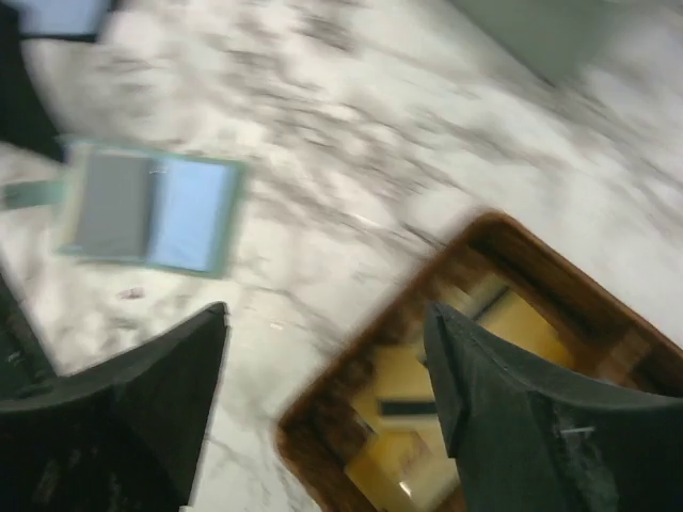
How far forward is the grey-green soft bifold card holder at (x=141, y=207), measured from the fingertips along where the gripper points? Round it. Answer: Roughly 20 centimeters.
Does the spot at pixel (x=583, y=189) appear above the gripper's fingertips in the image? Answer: Yes.
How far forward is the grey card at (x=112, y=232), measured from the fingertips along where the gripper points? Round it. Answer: Roughly 18 centimeters.
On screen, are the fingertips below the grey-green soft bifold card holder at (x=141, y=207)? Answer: Yes.
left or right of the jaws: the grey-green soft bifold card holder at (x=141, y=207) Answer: Left.
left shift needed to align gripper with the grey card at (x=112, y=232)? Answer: Yes.
